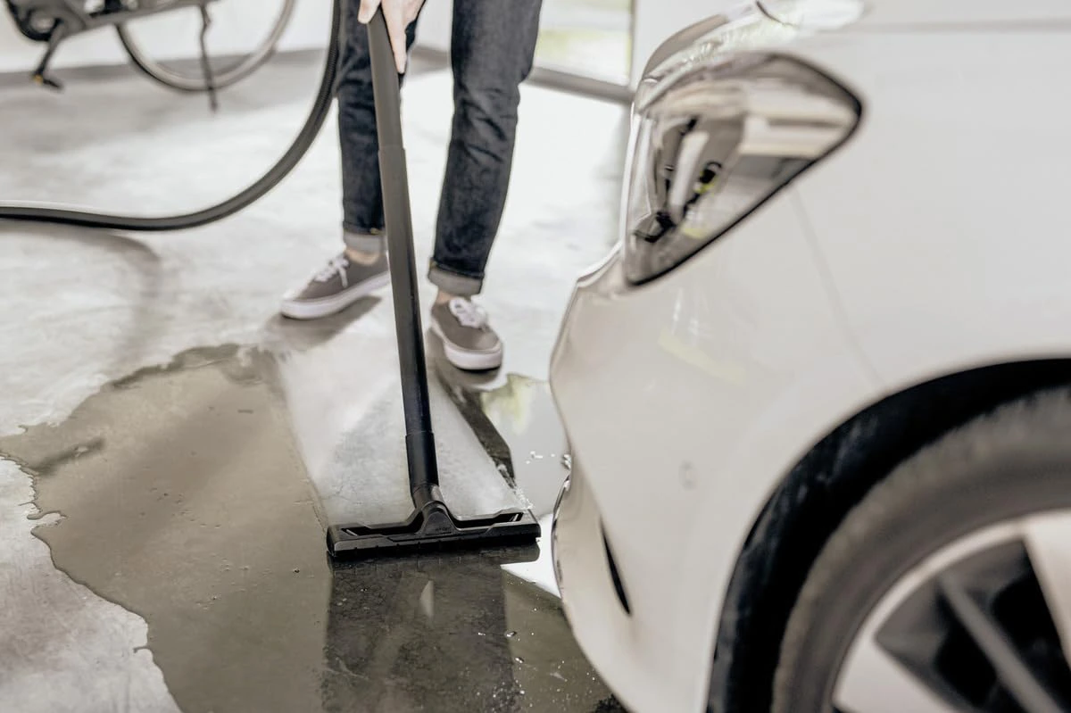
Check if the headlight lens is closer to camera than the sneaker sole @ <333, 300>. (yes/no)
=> Yes.
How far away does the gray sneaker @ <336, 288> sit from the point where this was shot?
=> 10.5 ft.
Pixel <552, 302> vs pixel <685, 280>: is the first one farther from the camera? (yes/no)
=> Yes.
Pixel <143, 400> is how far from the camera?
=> 9.2 ft.
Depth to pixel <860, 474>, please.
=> 5.7 ft.
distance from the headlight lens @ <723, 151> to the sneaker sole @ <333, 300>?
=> 5.2 ft.
